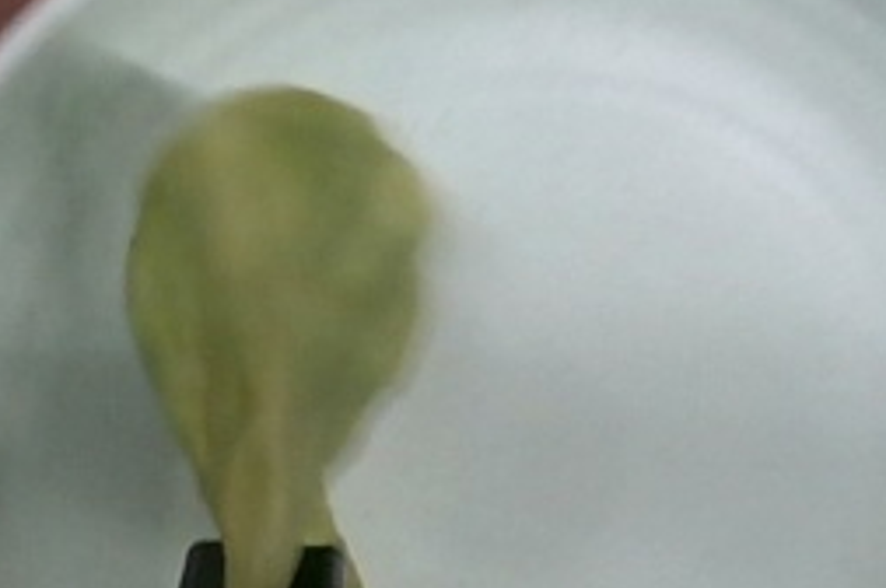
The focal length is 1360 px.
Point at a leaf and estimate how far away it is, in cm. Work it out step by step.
Pixel: (271, 288)
Endpoints: (145, 367), (392, 391)
Size in the image = sqrt((392 - 145)^2 + (391 - 367)^2) = 248 px
Physical size: about 2.9 cm
Depth = focal length * physical size / size in the image = 1360 * 2.9 / 248 = 15.9 cm
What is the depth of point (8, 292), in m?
0.186
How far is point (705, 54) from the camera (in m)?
0.191
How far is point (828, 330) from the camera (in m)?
0.198
